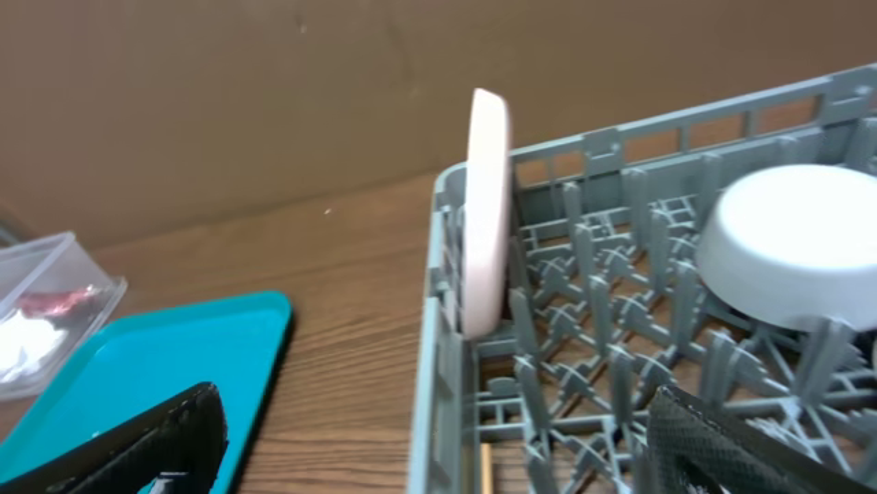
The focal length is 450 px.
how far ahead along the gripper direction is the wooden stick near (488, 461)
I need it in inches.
It's 5.6 inches.
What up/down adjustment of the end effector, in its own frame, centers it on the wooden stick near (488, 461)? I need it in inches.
Move the gripper 7.4 inches down.
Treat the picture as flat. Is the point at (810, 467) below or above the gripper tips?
In the picture, the point at (810, 467) is below the gripper tips.
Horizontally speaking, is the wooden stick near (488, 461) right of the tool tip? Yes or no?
yes
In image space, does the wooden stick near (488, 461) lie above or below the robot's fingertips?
The wooden stick near (488, 461) appears below the robot's fingertips in the photo.
